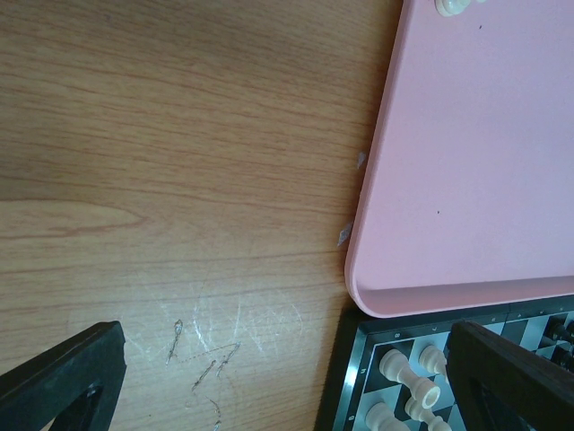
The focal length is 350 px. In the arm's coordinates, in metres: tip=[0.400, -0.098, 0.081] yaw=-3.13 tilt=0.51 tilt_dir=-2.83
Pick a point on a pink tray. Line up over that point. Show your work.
Pink tray: pixel (465, 220)
Spot straight below the gripper: (213, 257)
Offset right in the image ≈ 0.161 m
Offset up in the image ≈ -0.006 m (as if seen from straight overhead; perspective puts the point's pixel above the landing spot)
Image right, in the arm's axes = (cos(yaw), sin(yaw)) = (cos(-3.13), sin(-3.13)) = (-1.000, -0.012)
Image up, in the arm's axes = (-sin(yaw), cos(yaw)) = (0.012, -1.000)
Move = offset right · image right + offset up · image up = 0.161 · (-1.000, -0.012) + (-0.006) · (0.012, -1.000) = (-0.161, 0.004) m
Target = tip + move = (0.400, -0.098) + (-0.161, 0.004) = (0.239, -0.094) m
Distance to move = √((-0.161)² + 0.004²) = 0.161 m
Already lined up (within 0.02 m)? 0.161 ≥ 0.02, so no
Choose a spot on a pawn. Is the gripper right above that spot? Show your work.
Pawn: pixel (393, 365)
Spot straight below the gripper: (213, 257)
Offset right in the image ≈ 0.091 m
Offset up in the image ≈ -0.076 m
Image right, in the arm's axes = (cos(yaw), sin(yaw)) = (cos(-3.13), sin(-3.13)) = (-1.000, -0.012)
Image up, in the arm's axes = (-sin(yaw), cos(yaw)) = (0.012, -1.000)
Move = offset right · image right + offset up · image up = 0.091 · (-1.000, -0.012) + (-0.076) · (0.012, -1.000) = (-0.092, 0.075) m
Target = tip + move = (0.400, -0.098) + (-0.092, 0.075) = (0.308, -0.023) m
Distance to move = √((-0.092)² + 0.075²) = 0.119 m
Lined up (within 0.02 m)? 0.119 ≥ 0.02, so no
